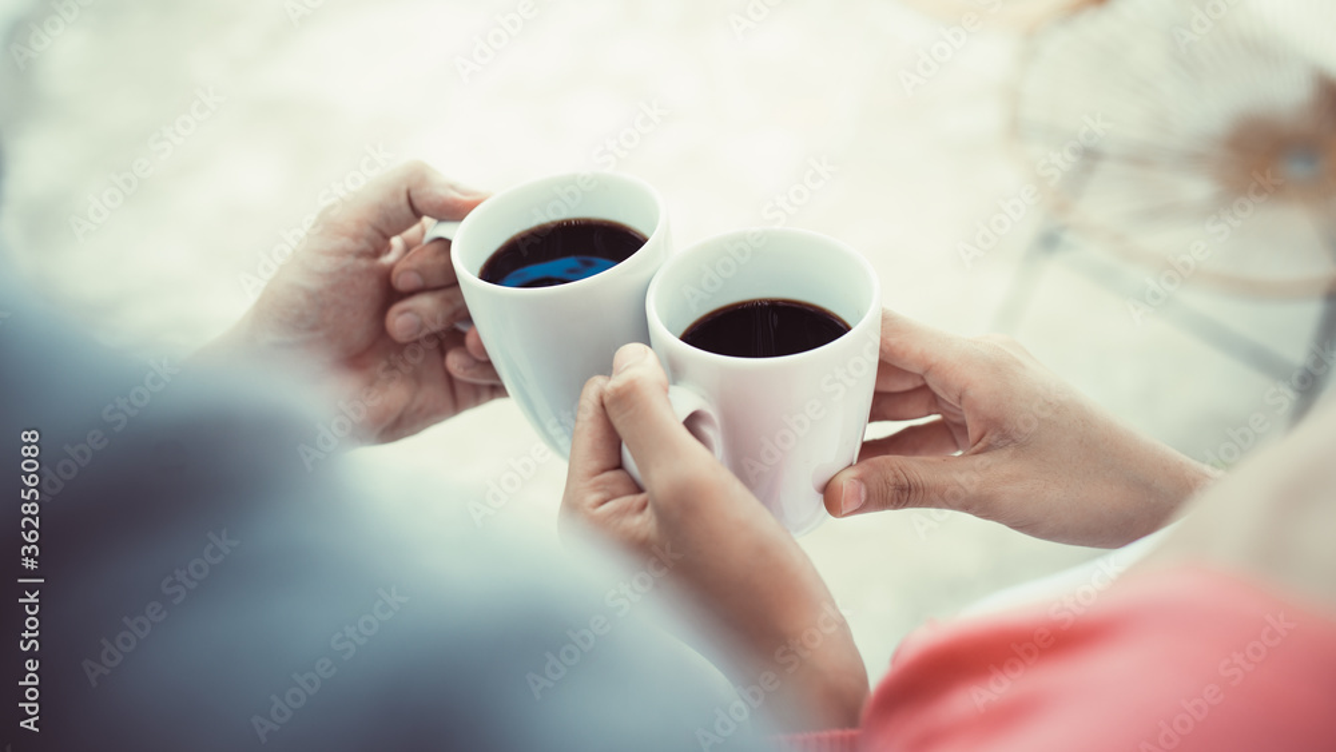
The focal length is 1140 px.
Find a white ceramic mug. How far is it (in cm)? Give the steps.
Position in the image: (778, 392)
Edges: (743, 231), (807, 530)
Size in the image = √((807 − 743)² + (530 − 231)²) = 306 px
Real size ≈ 10.7 cm
Depth = focal length × real size ÷ size in the image = 1140 × 10.7 ÷ 306 = 39.9 cm
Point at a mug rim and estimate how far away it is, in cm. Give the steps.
Position in the image: (766, 233)
Edges: (645, 305), (881, 283)
Size in the image = √((881 − 645)² + (305 − 283)²) = 237 px
Real size ≈ 8.4 cm
Depth = focal length × real size ÷ size in the image = 1140 × 8.4 ÷ 237 = 40.4 cm
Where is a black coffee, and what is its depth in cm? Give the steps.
Position in the image: (561, 253)
Edges: (478, 271), (643, 235)
Size in the image = √((643 − 478)² + (271 − 235)²) = 169 px
Real size ≈ 6.7 cm
Depth = focal length × real size ÷ size in the image = 1140 × 6.7 ÷ 169 = 45.2 cm
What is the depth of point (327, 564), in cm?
32.4
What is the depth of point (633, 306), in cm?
40.8
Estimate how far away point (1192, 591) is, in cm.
24.9
